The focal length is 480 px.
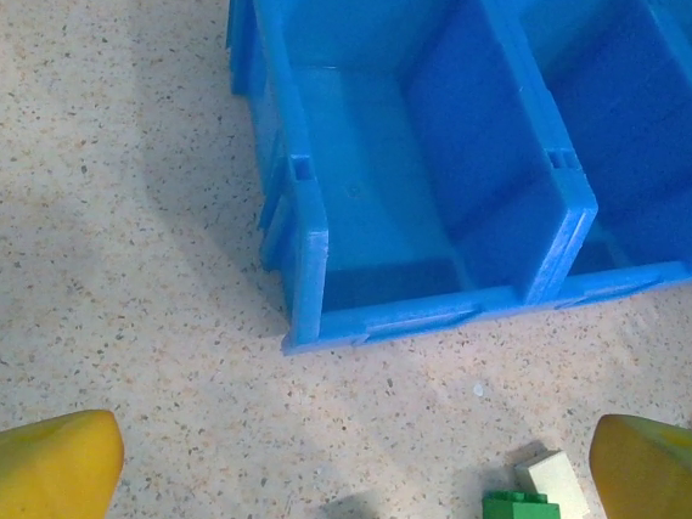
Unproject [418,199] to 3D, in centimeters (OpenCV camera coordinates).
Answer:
(5.5, -4.5, 35.6)

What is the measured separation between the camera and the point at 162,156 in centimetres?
31.2

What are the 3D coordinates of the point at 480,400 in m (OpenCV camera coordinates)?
(0.090, 0.094, 0.314)

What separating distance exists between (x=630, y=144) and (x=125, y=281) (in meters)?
0.381

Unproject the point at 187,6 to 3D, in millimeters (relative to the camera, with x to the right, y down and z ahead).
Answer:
(-122, -195, 364)

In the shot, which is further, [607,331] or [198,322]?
[607,331]

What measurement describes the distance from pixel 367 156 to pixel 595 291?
0.604 ft

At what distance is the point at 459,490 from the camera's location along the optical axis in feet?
0.940

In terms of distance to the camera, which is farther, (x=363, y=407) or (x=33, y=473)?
(x=363, y=407)

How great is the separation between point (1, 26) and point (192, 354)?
0.835 ft

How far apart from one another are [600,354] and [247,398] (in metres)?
0.264

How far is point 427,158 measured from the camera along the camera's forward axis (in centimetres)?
36.7

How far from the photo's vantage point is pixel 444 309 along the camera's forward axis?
0.880 feet

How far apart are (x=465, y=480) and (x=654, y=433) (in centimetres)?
23.9

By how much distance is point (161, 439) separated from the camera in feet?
0.823

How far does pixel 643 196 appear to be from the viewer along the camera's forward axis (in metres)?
0.365

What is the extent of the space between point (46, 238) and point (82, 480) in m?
0.234

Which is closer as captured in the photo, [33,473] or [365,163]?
[33,473]

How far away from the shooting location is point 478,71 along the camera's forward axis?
0.984ft

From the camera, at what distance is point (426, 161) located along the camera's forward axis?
0.369 metres

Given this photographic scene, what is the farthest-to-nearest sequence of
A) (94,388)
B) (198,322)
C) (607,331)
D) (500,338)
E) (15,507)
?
(607,331) > (500,338) > (198,322) > (94,388) > (15,507)

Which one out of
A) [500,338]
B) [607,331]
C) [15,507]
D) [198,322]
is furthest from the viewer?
[607,331]

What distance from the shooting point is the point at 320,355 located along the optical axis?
293 millimetres
